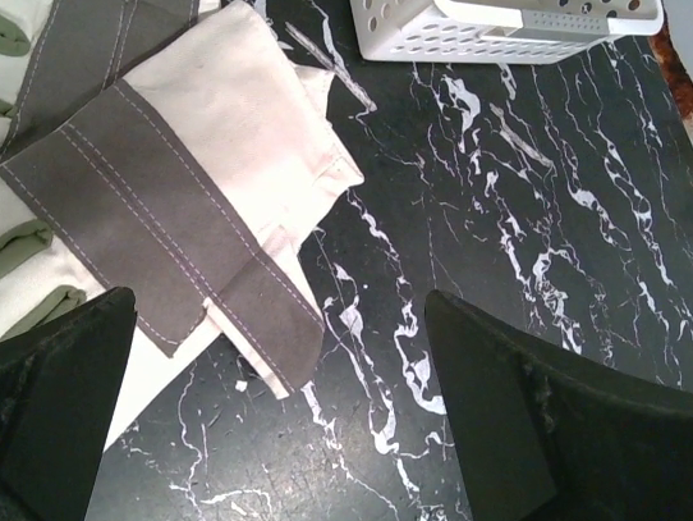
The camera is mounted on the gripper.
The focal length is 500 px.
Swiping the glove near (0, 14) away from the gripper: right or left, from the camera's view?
Left.

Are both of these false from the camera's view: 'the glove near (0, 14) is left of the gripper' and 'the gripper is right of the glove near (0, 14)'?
No.

